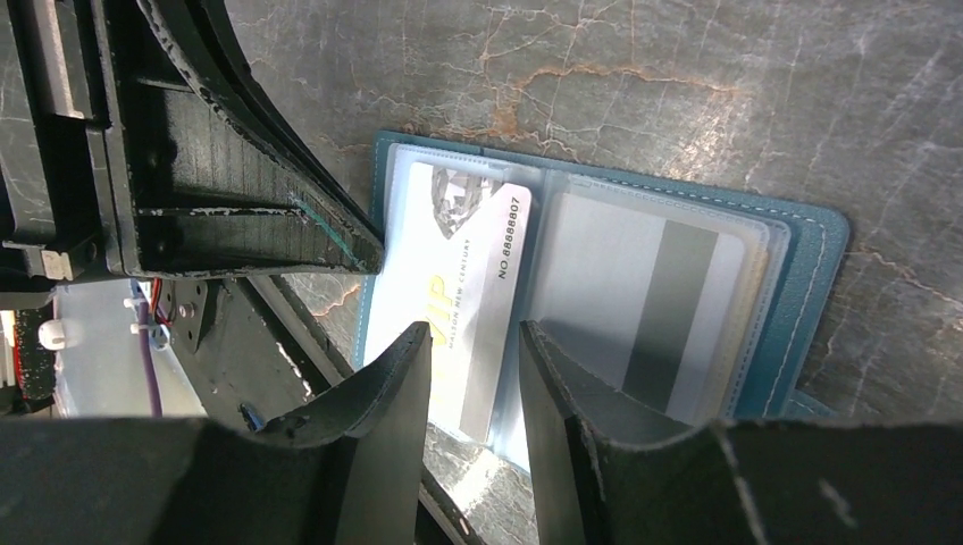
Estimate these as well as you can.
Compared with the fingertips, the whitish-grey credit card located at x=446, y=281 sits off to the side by 0.4 in left.
